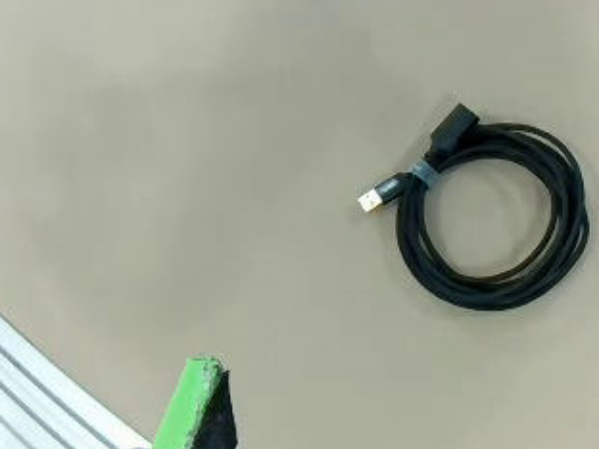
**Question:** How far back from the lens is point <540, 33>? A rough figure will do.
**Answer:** I'd estimate 46 centimeters.

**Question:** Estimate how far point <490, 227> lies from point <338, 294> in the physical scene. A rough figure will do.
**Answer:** Straight line: 11 centimeters.

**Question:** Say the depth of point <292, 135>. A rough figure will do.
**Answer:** The camera is 49 centimeters from point <292, 135>.

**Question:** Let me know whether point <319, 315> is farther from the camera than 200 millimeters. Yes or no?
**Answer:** yes

